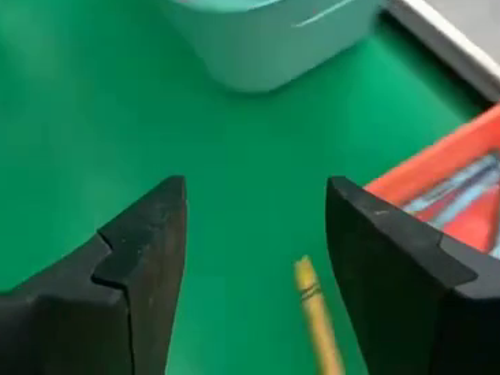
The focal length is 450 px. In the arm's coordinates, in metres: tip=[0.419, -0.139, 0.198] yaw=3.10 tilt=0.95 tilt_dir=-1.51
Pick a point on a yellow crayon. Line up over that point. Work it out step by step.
Yellow crayon: pixel (314, 307)
Where the gripper would land: (281, 330)
Offset right in the picture ≈ 0.022 m
Offset up in the picture ≈ 0.012 m
Picture right, in the arm's axes = (cos(yaw), sin(yaw)) = (cos(3.10), sin(3.10)) = (-0.999, 0.042)
Picture up, in the arm's axes = (-sin(yaw), cos(yaw)) = (-0.042, -0.999)
Move = offset right × picture right + offset up × picture up = 0.022 × (-0.999, 0.042) + 0.012 × (-0.042, -0.999) = (-0.022, -0.011) m
New position = tip + move = (0.419, -0.139) + (-0.022, -0.011) = (0.397, -0.150) m
Distance to move = √((-0.022)² + (-0.011)²) = 0.025 m
Lined up to begin with (within 0.02 m)? 0.025 ≥ 0.02, so no
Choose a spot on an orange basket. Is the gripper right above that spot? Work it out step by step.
Orange basket: pixel (488, 138)
Where the gripper would land: (281, 330)
Offset right in the picture ≈ 0.141 m
Offset up in the picture ≈ 0.106 m
Picture right, in the arm's axes = (cos(yaw), sin(yaw)) = (cos(3.10), sin(3.10)) = (-0.999, 0.042)
Picture up, in the arm's axes = (-sin(yaw), cos(yaw)) = (-0.042, -0.999)
Move = offset right × picture right + offset up × picture up = 0.141 × (-0.999, 0.042) + 0.106 × (-0.042, -0.999) = (-0.145, -0.100) m
New position = tip + move = (0.419, -0.139) + (-0.145, -0.100) = (0.274, -0.239) m
Distance to move = √((-0.145)² + (-0.100)²) = 0.176 m
Lined up (within 0.02 m)? 0.176 ≥ 0.02, so no
